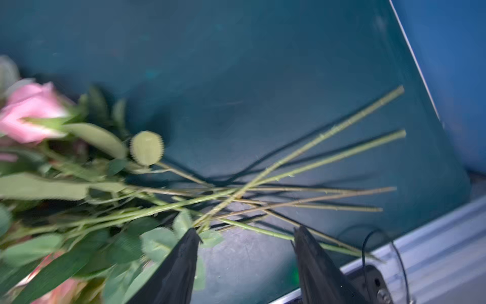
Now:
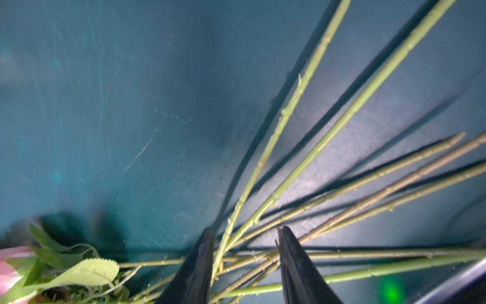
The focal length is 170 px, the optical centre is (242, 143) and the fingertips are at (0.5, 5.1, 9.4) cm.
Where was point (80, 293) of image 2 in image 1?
[97, 161]
